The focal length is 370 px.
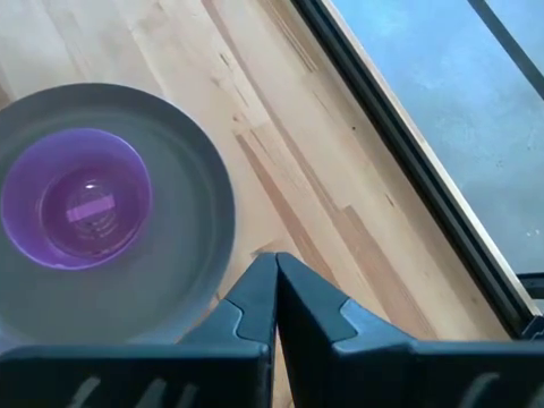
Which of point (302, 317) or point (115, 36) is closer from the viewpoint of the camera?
point (302, 317)

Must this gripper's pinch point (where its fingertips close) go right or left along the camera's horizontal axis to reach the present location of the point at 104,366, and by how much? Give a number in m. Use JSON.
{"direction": "left", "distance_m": 0.018}

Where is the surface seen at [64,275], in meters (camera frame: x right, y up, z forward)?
(-0.186, -0.064, 0.313)

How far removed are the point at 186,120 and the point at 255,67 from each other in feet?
0.341

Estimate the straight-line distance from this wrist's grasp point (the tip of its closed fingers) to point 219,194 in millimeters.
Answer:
254

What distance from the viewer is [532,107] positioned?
1.551m

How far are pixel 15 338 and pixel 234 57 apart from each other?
345 mm

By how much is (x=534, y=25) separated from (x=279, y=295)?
2.079 metres

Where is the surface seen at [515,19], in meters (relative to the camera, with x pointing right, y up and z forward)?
(1.032, 0.786, 1.650)

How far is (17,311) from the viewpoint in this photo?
0.298 metres

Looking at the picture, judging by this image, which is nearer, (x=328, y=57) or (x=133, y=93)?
(x=133, y=93)

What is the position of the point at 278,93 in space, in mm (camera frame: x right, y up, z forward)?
(6, 120, 403)

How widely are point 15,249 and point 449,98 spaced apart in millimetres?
1558

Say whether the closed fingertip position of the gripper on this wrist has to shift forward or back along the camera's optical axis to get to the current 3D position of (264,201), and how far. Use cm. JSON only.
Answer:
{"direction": "forward", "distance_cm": 25.9}

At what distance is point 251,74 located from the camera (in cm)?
40.3

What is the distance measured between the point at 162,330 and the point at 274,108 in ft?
0.818

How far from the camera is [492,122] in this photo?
1495 millimetres

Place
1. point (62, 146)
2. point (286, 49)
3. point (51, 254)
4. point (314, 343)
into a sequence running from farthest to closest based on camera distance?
1. point (286, 49)
2. point (62, 146)
3. point (51, 254)
4. point (314, 343)

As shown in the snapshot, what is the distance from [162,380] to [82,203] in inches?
13.47

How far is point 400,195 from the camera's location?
398 millimetres

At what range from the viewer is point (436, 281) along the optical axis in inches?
14.99

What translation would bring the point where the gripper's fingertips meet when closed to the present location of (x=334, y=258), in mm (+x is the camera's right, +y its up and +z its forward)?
(59, -35, 257)

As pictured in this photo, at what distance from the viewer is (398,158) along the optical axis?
40.5 cm

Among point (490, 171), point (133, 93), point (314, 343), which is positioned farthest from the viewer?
point (490, 171)

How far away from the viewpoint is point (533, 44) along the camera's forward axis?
163.2 cm

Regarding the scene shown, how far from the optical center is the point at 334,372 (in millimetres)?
59

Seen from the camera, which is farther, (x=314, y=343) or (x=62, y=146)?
(x=62, y=146)
